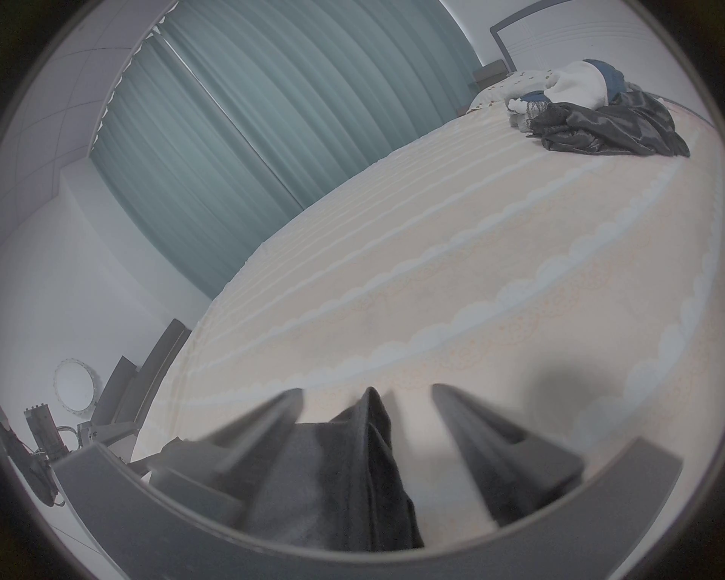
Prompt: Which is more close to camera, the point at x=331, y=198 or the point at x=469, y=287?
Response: the point at x=469, y=287

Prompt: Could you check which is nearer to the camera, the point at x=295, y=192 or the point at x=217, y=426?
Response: the point at x=217, y=426

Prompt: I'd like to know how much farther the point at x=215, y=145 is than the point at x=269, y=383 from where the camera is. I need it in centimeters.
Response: 87.6 cm

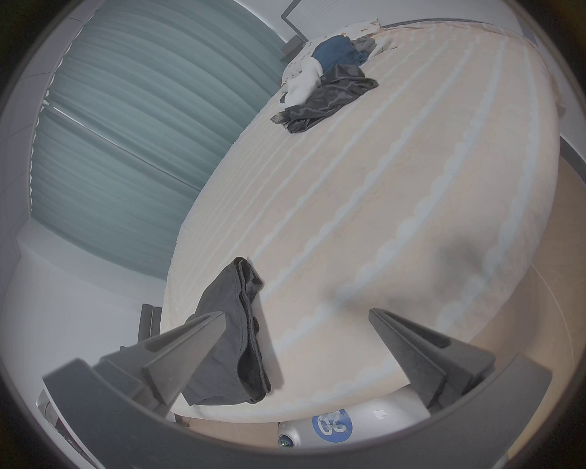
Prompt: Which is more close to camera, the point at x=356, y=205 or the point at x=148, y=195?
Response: the point at x=356, y=205

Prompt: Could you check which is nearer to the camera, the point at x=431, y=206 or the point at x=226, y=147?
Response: the point at x=431, y=206

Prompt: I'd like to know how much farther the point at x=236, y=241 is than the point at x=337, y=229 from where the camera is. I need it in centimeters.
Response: 16.8 cm

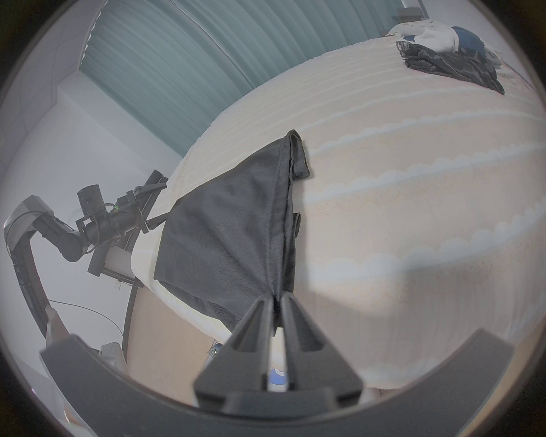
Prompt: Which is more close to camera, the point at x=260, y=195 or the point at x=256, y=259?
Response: the point at x=256, y=259

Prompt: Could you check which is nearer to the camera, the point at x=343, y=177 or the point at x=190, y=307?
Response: the point at x=343, y=177

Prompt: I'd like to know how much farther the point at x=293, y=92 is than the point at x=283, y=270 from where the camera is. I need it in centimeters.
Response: 26.9 cm

